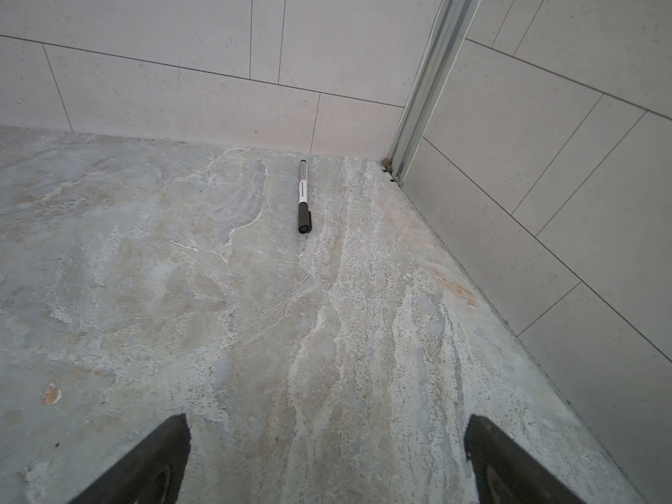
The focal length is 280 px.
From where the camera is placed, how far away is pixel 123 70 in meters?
0.337

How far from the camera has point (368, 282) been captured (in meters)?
0.267

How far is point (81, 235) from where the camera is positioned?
23.0 centimetres

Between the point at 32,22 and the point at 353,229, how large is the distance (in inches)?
15.40

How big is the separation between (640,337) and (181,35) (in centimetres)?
52.2

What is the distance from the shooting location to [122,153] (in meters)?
0.336

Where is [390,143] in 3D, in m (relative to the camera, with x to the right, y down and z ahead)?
(0.091, -0.169, 0.486)

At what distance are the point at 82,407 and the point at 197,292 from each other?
3.57 inches

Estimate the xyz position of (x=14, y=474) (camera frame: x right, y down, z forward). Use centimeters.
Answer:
(-14.8, 9.6, 12.1)

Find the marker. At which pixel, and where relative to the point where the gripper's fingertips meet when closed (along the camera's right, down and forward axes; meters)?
(304, 198), offset (-0.034, -0.112, 0.241)

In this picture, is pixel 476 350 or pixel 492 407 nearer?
pixel 492 407

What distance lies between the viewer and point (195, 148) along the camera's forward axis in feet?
1.247

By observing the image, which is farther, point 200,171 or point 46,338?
point 200,171

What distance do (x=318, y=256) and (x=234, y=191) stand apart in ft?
0.429

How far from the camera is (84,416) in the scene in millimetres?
143

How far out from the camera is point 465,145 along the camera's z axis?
0.378 m

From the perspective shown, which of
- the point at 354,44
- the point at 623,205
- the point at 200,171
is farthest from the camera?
the point at 354,44

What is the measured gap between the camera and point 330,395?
181mm
